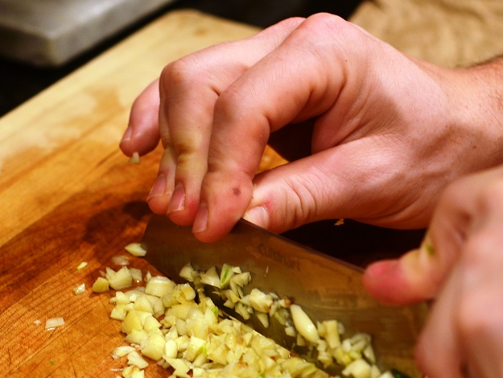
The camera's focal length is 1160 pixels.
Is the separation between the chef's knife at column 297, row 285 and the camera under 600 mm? yes
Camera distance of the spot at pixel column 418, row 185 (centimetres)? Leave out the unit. 53.8
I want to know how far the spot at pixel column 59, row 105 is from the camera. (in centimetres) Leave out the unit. 67.5
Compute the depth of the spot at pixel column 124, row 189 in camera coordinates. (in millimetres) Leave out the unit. 622
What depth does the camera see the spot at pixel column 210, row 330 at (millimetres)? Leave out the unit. 530
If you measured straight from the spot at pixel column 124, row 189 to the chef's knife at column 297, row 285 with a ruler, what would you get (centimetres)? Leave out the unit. 15.2
